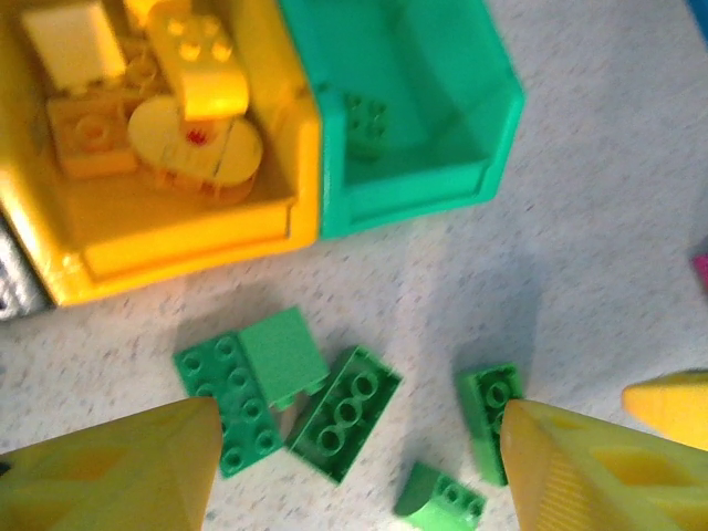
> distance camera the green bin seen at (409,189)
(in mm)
238 mm
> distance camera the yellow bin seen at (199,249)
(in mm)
199 mm
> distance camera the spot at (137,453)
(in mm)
67 mm
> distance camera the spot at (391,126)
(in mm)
291 mm
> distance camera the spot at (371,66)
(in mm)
296 mm
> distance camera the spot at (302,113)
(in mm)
185 mm
